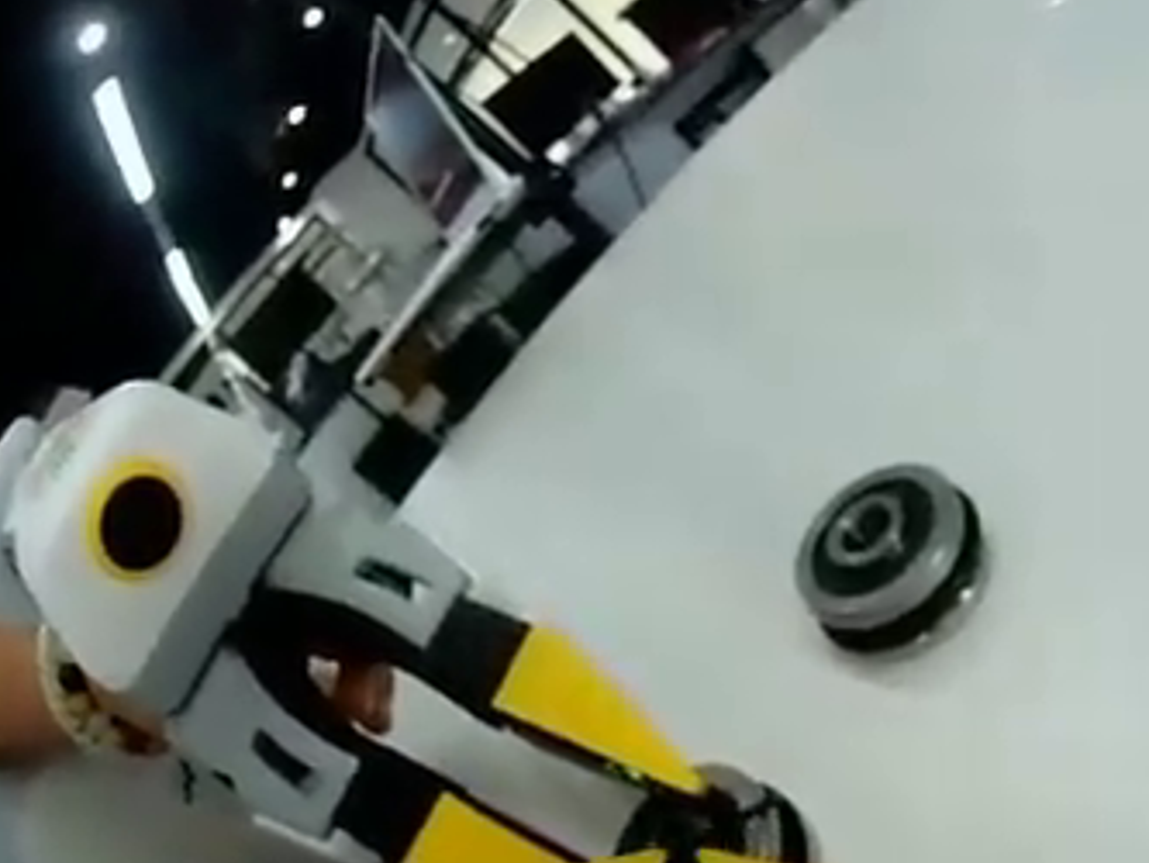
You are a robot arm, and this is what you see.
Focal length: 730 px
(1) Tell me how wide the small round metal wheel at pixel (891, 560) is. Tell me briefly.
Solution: The small round metal wheel at pixel (891, 560): about 4.1 cm.
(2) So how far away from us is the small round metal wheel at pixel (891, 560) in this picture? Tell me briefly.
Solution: Roughly 14.6 cm from the viewpoint.
